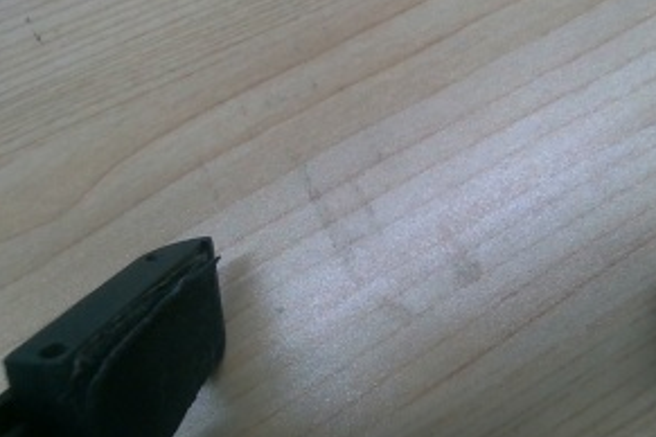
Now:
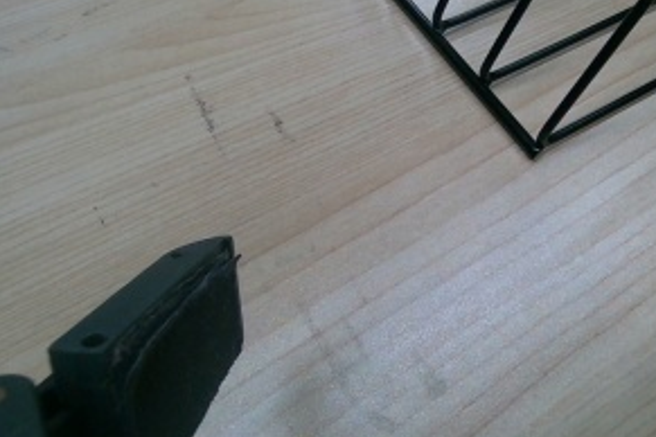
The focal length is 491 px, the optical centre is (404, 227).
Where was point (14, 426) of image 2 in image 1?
on the gripper
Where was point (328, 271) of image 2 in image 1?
[332, 116]
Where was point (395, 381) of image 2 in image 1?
[415, 261]
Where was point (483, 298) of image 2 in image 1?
[537, 163]
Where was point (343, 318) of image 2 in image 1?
[351, 178]
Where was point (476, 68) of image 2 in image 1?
out of view
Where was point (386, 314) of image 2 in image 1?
[407, 175]
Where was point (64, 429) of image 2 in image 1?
on the gripper
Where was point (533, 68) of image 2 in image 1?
out of view
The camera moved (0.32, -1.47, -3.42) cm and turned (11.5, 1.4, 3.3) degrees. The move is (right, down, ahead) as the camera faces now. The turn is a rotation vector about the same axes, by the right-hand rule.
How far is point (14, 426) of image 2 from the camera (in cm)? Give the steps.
In image 1: it moves with the camera, so can't triangulate
Depth ~ 5.1 cm
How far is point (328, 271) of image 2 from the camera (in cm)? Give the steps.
In image 1: (332, 116)
Lens distortion: small
Corrected for the turn = (332, 116) rotated by (-11.5, -1.4, -3.3) degrees = (318, 221)
Parallax in y = 221 - 271 = -50 px
Pixels from centre = 221 - 227 = -6 px
Depth = (focal length * move down - pixels from centre * move ahead) / parallax = (491 * (-1.47) - (-6) * (-3.42)) / (-50) = (-721.77 - 20.52) / (-50) = -742.29 / (-50) = 14.8 cm
